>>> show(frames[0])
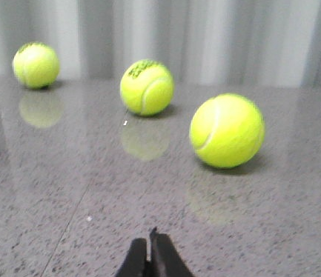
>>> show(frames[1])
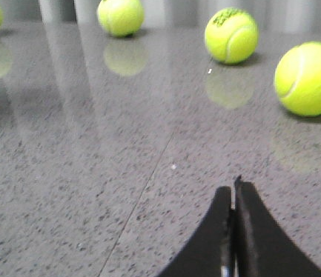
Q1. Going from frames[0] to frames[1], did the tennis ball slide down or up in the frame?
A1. up

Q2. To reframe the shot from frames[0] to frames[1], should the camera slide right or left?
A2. left

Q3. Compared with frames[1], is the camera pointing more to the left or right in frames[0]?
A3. right

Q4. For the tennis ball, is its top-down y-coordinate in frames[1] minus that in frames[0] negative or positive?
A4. negative

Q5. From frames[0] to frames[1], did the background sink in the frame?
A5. no

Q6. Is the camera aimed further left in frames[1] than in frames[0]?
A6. yes

